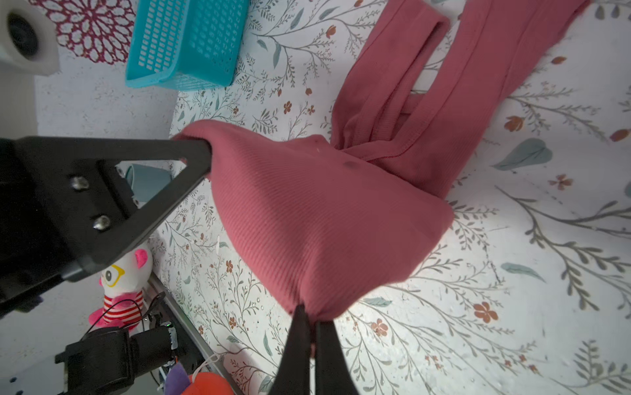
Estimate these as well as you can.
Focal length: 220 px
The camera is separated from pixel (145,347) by 14.5 inches.
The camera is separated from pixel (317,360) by 2.6 inches.
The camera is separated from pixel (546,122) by 6.3 inches.
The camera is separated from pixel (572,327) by 5.7 inches.
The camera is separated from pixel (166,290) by 18.8 inches.
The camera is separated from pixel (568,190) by 6.0 inches.
